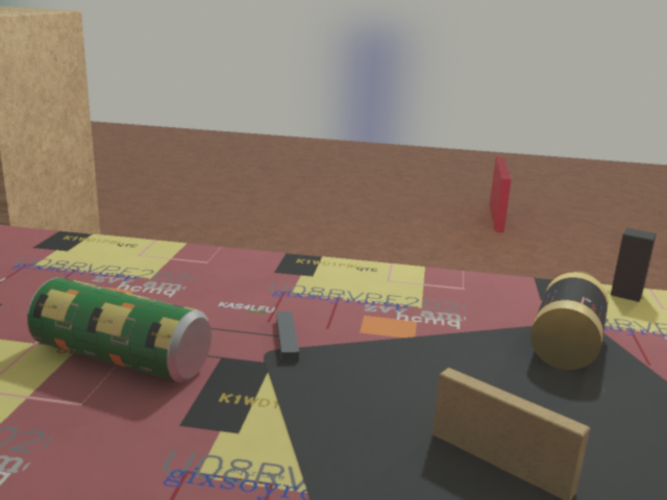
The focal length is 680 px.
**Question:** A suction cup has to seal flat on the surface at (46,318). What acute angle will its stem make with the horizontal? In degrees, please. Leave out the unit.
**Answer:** 19

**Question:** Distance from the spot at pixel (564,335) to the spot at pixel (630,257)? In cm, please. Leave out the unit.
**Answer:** 17.6

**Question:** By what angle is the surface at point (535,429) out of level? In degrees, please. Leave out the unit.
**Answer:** 90

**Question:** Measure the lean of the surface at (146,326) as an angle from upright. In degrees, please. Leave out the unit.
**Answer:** 47

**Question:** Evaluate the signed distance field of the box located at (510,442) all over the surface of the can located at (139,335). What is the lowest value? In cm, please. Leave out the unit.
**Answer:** 17.6

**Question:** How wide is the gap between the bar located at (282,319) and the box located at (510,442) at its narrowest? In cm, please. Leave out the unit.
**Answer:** 12.7

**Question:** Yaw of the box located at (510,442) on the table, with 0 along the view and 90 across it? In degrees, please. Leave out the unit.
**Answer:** 51

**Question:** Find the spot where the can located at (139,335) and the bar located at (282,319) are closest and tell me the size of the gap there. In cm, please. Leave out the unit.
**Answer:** 5.4

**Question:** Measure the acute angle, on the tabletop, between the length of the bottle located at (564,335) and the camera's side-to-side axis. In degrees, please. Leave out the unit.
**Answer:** 66

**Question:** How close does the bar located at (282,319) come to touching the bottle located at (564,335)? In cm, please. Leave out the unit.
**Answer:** 18.2

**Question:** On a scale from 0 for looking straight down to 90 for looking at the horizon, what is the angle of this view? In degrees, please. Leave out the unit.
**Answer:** 69

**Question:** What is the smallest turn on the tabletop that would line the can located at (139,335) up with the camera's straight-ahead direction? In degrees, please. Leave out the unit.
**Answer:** 69

